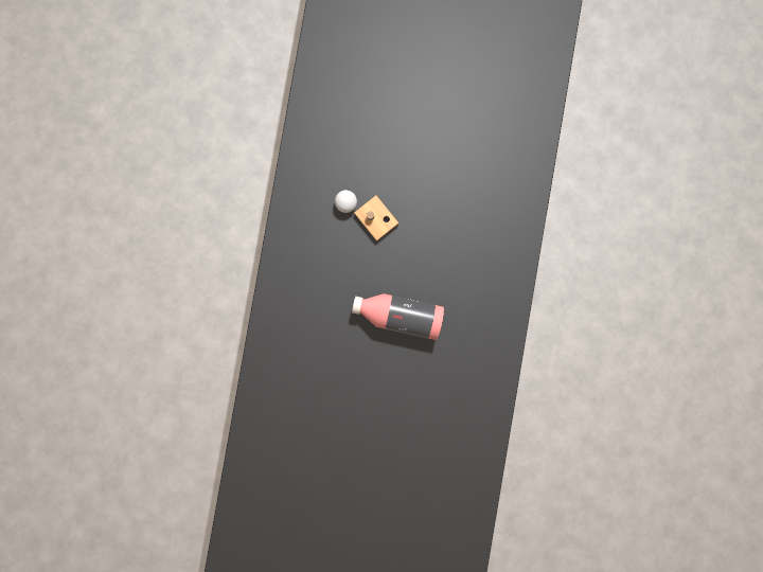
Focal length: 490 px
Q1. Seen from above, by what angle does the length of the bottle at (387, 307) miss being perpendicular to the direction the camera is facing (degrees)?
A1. 12

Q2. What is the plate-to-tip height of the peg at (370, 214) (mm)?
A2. 20

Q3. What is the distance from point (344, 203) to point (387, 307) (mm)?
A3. 197

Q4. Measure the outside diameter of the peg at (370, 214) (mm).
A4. 14

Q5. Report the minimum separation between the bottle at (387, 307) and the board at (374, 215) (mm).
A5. 97

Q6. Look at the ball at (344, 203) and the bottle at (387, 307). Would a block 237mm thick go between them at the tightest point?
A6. No.

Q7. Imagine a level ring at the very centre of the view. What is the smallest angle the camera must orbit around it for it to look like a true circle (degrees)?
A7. 1

